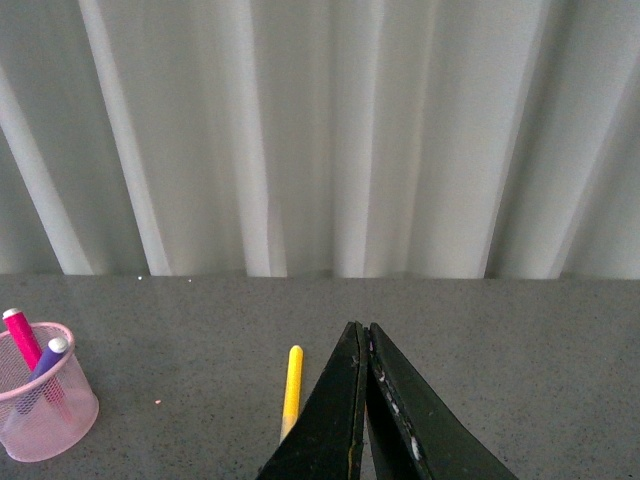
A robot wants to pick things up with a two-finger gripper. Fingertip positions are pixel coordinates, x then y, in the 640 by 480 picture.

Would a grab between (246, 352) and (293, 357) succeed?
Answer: No

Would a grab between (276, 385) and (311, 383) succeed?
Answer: Yes

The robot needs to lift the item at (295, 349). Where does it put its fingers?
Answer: [[278, 381], [311, 382]]

